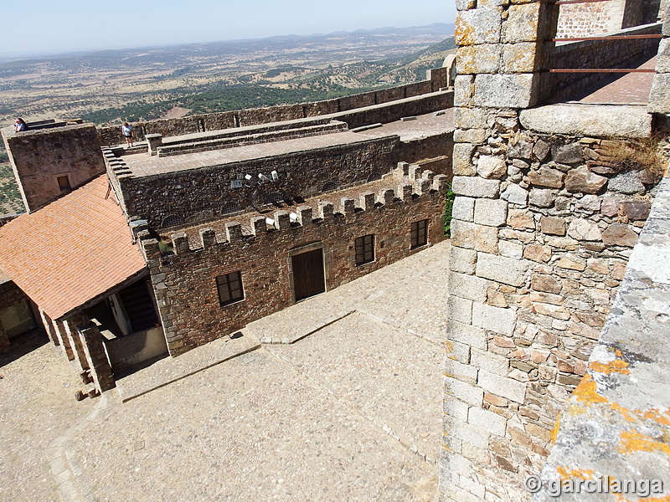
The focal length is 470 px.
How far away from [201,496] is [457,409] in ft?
17.5

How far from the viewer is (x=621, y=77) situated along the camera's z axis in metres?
6.06

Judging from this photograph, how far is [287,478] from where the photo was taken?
813cm

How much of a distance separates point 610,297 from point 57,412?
1205 cm

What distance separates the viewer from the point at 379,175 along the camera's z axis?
16.8 metres

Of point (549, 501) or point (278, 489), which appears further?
point (278, 489)

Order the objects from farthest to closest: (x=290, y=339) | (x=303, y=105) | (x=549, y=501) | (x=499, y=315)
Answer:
(x=303, y=105), (x=290, y=339), (x=499, y=315), (x=549, y=501)

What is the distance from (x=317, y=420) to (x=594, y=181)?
24.1 feet

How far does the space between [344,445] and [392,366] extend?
238 cm

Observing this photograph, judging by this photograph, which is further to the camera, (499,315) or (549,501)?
(499,315)

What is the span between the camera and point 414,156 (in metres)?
17.9

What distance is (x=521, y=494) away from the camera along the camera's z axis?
486 centimetres

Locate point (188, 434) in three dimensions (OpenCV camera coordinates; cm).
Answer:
(-295, 371, 940)

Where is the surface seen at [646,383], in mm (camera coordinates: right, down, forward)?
(1095, 466, 1636)

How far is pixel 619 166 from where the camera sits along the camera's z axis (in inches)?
132

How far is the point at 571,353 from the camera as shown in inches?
160

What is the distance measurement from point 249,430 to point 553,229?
24.7 ft

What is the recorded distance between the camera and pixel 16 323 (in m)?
14.4

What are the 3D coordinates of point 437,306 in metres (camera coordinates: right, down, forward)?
(2.75, 1.50, 12.51)

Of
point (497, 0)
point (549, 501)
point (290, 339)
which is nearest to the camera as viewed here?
point (549, 501)

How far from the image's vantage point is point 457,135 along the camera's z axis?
4.07m

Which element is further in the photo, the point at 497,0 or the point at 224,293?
the point at 224,293

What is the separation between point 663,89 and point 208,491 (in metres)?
8.50
